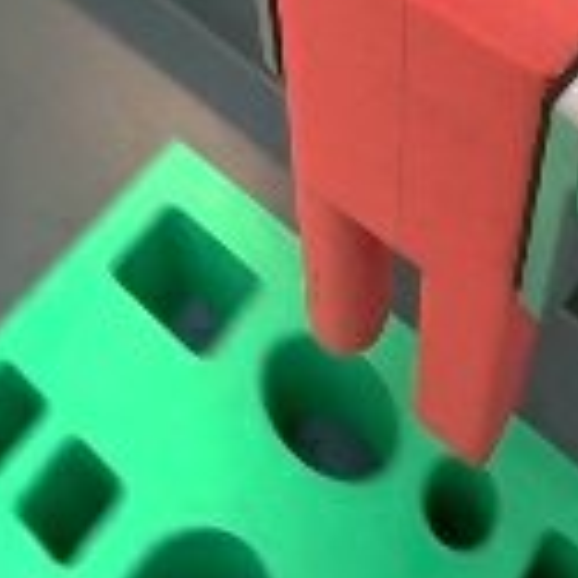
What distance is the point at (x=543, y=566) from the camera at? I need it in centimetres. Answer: 24.8cm.
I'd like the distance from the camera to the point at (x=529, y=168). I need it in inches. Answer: 4.5in.
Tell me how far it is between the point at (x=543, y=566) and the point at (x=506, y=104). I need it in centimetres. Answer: 17.7cm.
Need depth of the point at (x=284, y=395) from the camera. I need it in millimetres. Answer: 298mm.
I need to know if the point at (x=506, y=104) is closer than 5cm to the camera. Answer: Nope.
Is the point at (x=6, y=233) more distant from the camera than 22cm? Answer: Yep.
